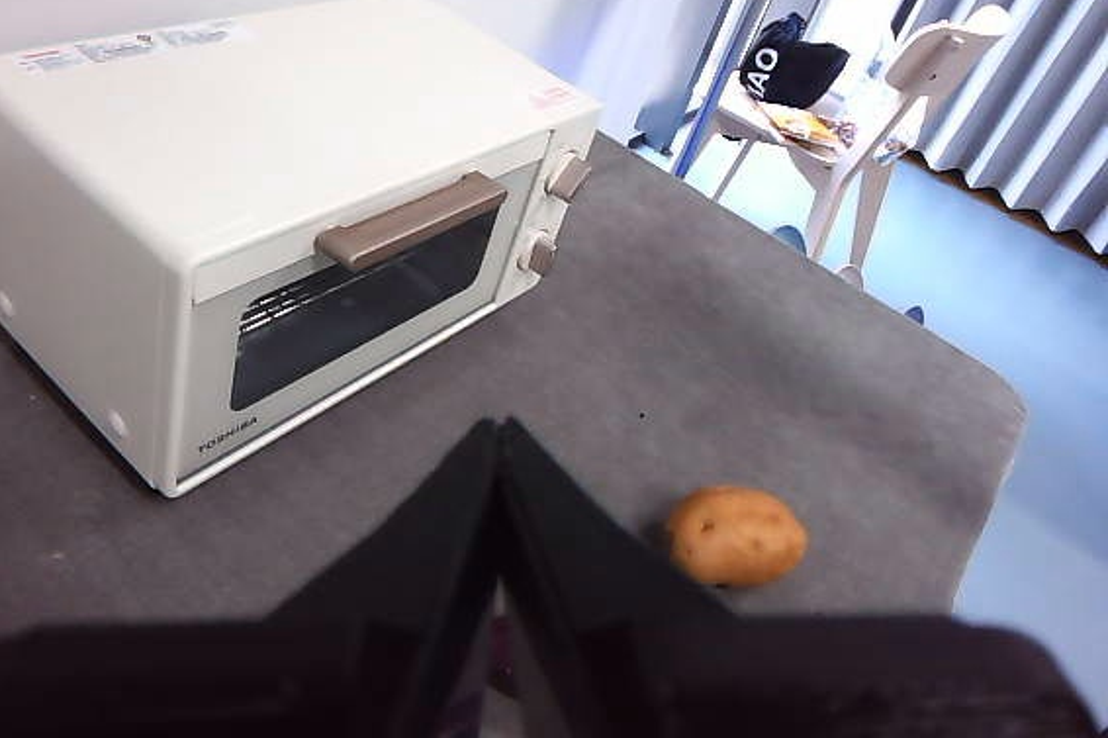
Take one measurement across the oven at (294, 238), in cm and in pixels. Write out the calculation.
Physical size ≈ 27.2 cm
Edges: (260, 14), (321, 412)
Size in the image = sqrt((321 - 260)^2 + (412 - 14)^2) = 403 px
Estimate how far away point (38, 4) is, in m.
0.70
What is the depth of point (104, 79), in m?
0.50
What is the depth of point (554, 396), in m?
0.69
